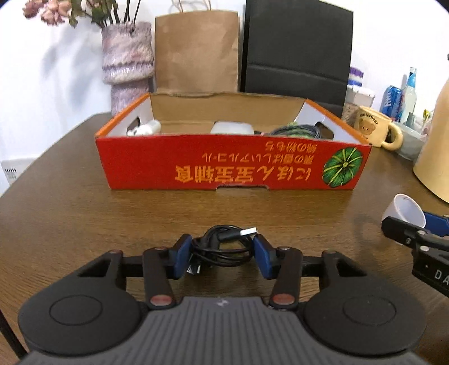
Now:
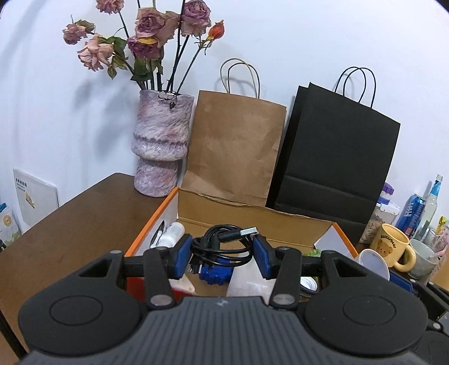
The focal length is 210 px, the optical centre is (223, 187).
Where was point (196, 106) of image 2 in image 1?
[154, 31]
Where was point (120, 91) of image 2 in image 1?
[85, 43]
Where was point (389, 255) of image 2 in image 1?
[373, 132]
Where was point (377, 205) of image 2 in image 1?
[349, 86]
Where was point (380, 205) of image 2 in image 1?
[352, 87]
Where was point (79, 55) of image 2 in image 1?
[42, 17]
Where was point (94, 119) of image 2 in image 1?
[65, 76]
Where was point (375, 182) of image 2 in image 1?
[340, 63]
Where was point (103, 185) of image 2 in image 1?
[83, 124]
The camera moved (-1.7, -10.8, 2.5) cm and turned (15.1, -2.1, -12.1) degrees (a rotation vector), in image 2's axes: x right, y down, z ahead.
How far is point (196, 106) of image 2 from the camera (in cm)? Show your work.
Same point in image 1: (154, 31)
Lens distortion: too large to triangulate
Estimated depth ≈ 48.4 cm
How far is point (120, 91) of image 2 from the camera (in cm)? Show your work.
Same point in image 1: (85, 43)
Lens distortion: too large to triangulate
Estimated depth ≈ 50.3 cm
